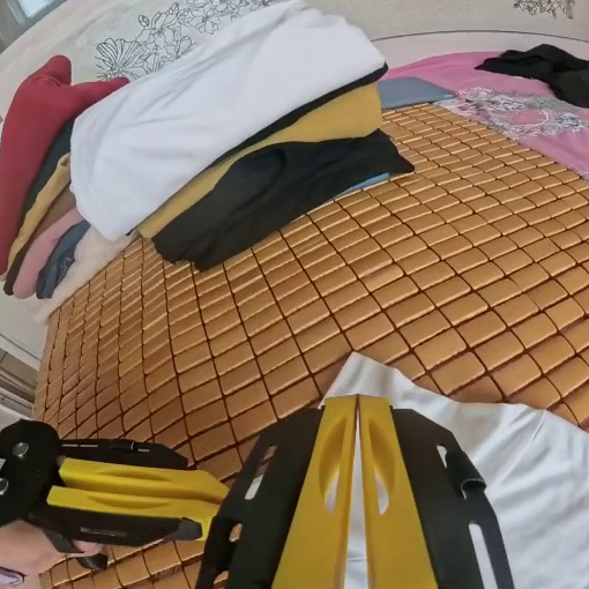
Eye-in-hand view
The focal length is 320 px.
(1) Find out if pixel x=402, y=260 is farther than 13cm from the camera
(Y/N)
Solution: Y.
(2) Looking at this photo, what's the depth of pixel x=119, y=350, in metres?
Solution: Depth: 0.381m.
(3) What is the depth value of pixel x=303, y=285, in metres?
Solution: 0.332m, roughly.
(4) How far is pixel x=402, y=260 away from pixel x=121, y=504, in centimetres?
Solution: About 31.0cm apart.
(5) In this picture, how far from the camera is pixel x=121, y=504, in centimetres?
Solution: It's 15.7cm away.
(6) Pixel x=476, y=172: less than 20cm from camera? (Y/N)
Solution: N.
